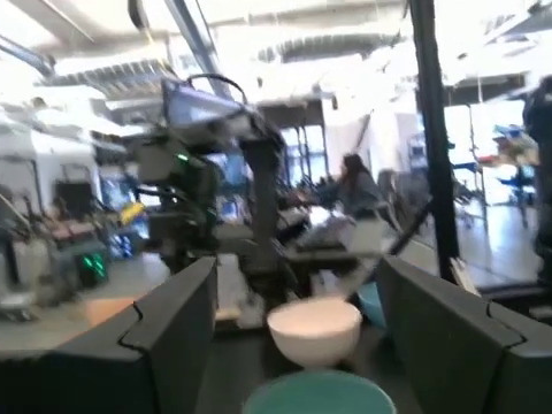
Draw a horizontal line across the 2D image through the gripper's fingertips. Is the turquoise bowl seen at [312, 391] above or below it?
below
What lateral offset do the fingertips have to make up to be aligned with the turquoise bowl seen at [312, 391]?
4.4 centimeters right
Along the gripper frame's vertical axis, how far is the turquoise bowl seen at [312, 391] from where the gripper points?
28.9 centimeters down
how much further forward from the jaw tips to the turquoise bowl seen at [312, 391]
23.7 centimeters
